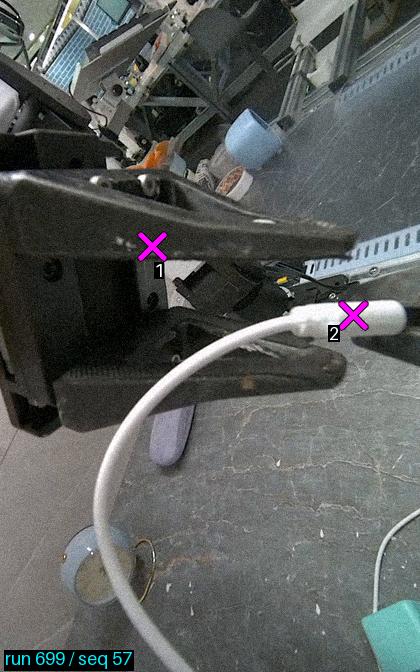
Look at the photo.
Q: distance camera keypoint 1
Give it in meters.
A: 0.089 m
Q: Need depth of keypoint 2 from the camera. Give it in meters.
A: 0.074 m
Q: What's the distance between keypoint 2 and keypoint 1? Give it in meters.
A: 0.048 m
